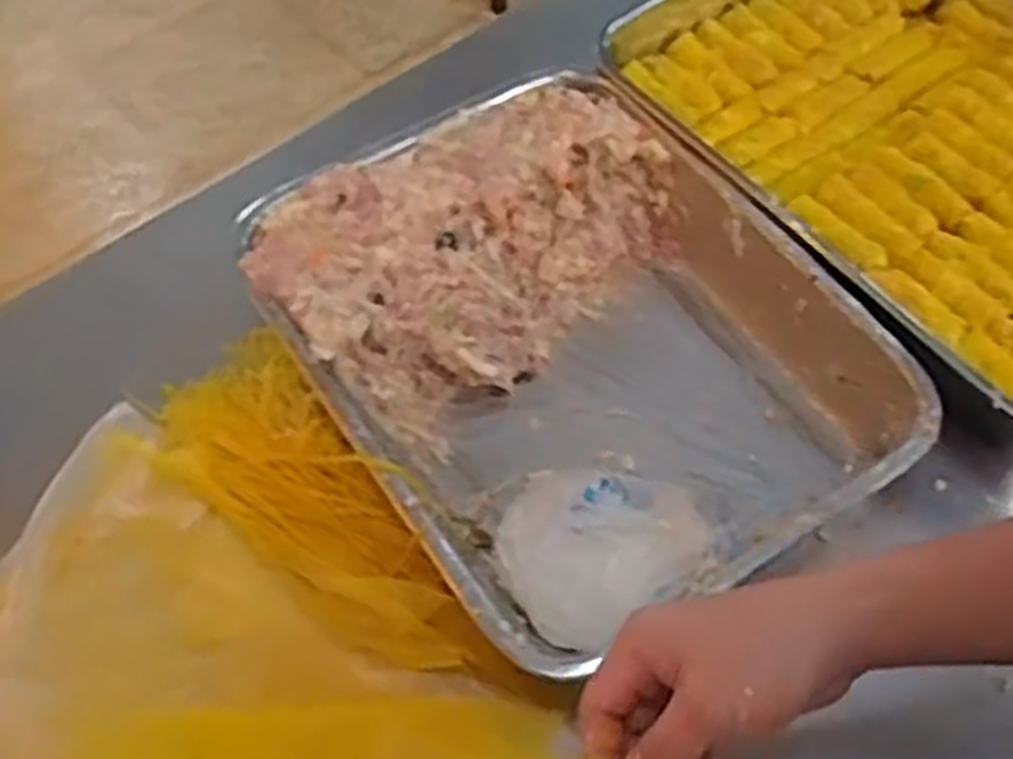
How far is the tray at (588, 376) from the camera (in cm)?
70.4
